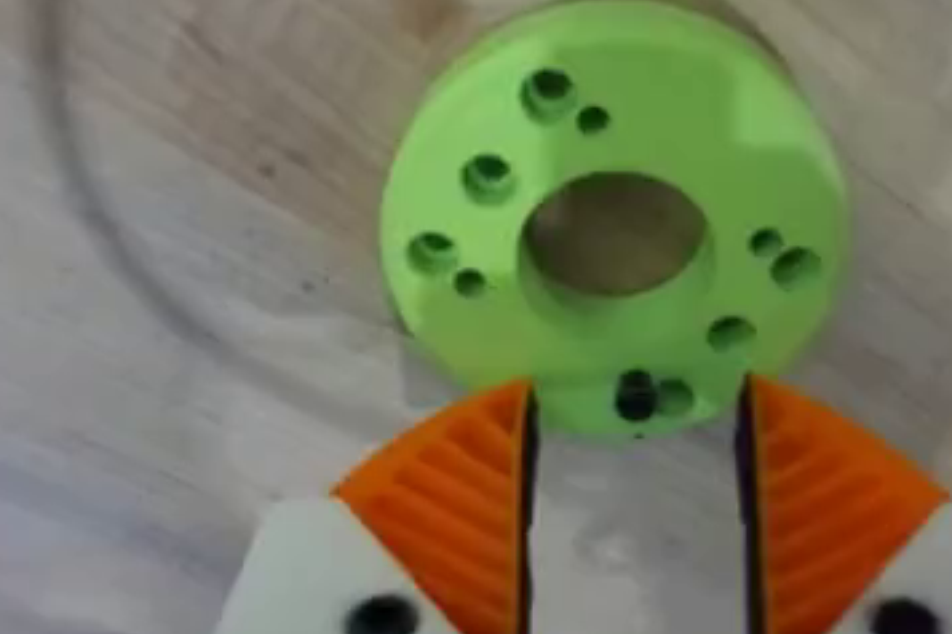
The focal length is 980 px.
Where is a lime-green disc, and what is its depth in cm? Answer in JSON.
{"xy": [616, 86], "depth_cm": 16.6}
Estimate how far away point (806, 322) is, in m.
0.203
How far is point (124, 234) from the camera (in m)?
0.201
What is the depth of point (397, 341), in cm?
21.9
